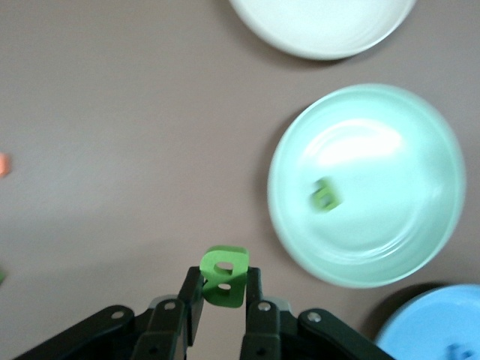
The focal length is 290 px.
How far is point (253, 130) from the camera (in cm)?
29.7
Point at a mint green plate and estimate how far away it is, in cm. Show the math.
Location: (367, 175)
Opposite edges: (312, 104), (420, 267)
Span in the image = sqrt((420 - 312)^2 + (267 - 104)^2) = 196 px
Physical span: about 19.7 cm
Distance from the camera = focal length * physical span / span in the image = 290 * 19.7 / 196 = 29.1 cm
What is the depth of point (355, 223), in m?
0.304
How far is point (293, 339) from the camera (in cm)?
10.7
